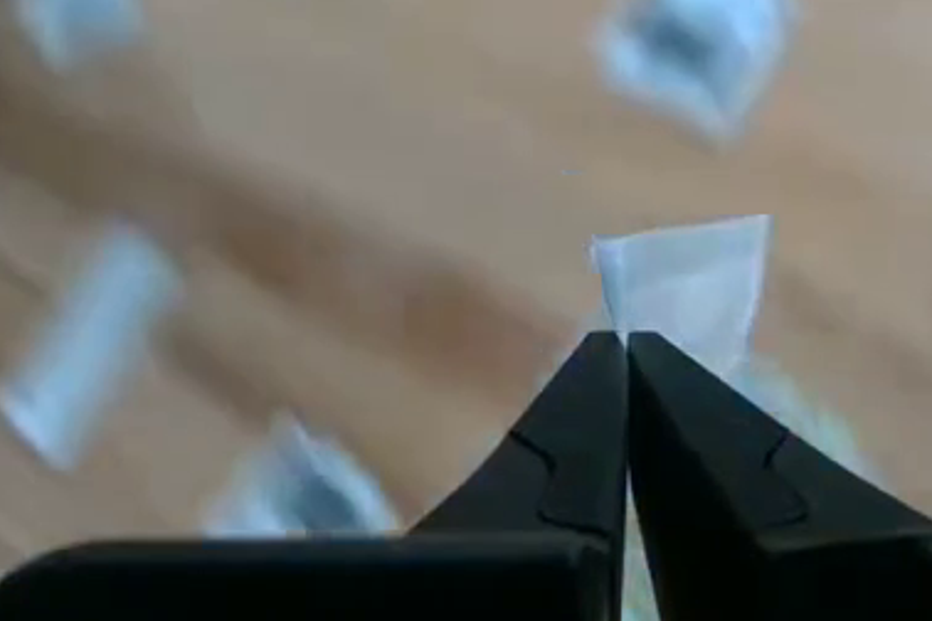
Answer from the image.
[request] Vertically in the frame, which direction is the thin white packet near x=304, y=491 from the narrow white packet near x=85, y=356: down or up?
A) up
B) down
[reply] B
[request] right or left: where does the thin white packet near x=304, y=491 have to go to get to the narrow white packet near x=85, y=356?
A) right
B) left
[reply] B
